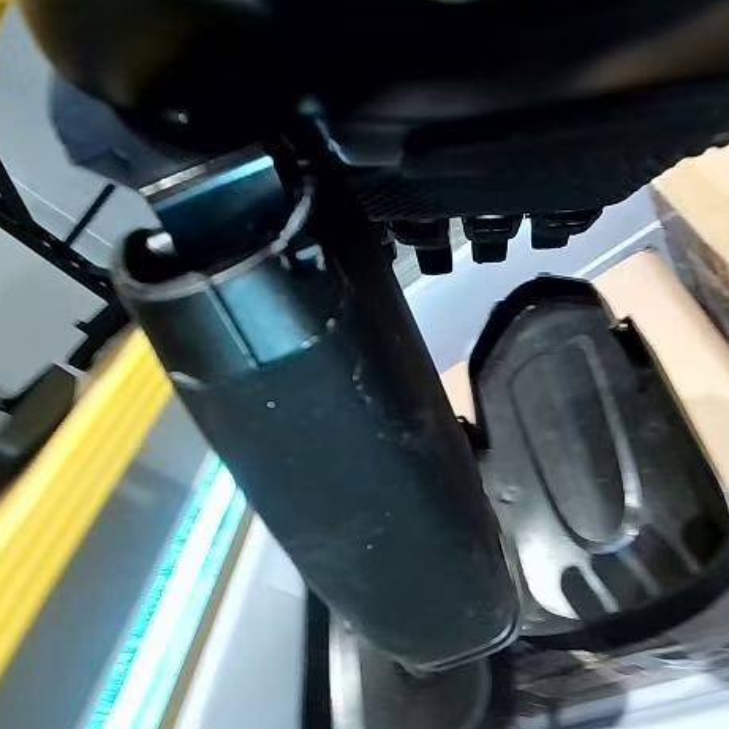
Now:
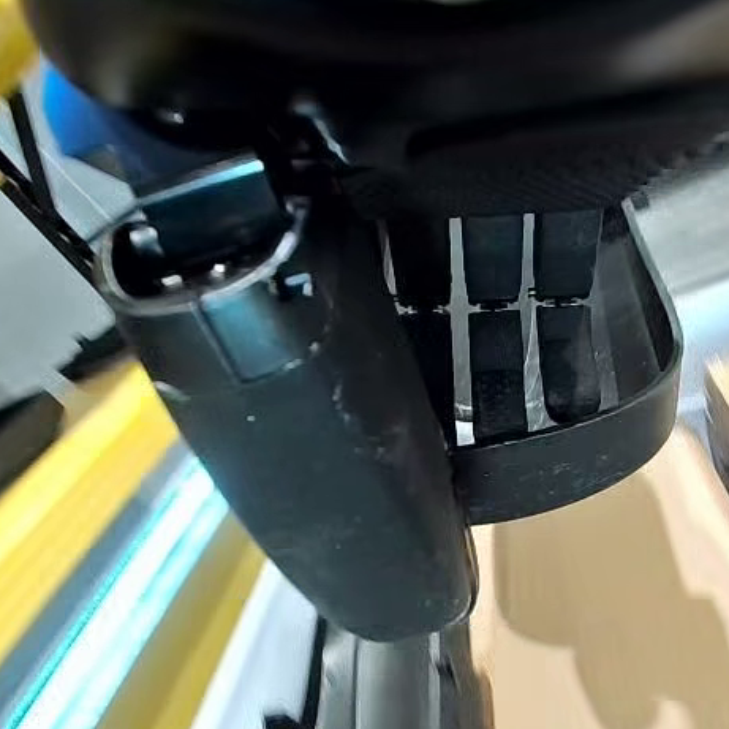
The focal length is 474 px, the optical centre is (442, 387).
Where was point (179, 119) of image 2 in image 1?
on the gripper
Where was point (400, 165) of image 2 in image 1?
on the gripper
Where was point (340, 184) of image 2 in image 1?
on the gripper
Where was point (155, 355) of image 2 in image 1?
on the gripper
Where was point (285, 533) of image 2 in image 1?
on the gripper
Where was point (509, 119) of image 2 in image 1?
on the gripper
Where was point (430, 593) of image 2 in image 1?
on the gripper
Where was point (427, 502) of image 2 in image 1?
on the gripper
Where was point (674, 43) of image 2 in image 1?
on the gripper
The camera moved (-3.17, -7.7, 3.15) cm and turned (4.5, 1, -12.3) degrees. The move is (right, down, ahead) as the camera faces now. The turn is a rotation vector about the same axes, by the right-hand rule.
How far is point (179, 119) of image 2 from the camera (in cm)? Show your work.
In image 1: it moves with the camera, so can't triangulate
Estimated depth: about 4.8 cm
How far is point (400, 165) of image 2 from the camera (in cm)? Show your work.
In image 1: it moves with the camera, so can't triangulate
Estimated depth: about 5.5 cm
